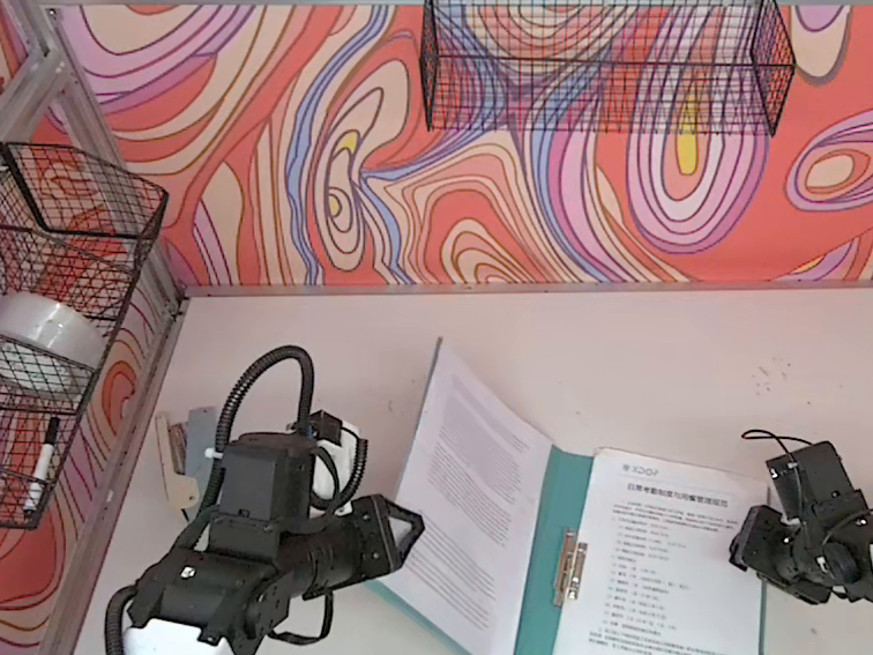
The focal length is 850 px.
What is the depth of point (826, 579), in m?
0.713
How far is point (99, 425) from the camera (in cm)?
108.9
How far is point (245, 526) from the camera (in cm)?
59.0
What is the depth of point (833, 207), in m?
1.185
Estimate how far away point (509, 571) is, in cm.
92.3
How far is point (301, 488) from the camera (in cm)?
62.0
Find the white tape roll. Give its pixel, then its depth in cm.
(61, 327), 77.2 cm
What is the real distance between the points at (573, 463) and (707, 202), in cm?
42.2
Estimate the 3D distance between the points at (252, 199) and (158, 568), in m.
0.727
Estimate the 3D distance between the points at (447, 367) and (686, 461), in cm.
32.6
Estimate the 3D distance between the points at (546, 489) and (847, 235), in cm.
59.6
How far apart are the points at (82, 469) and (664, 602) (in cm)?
72.0
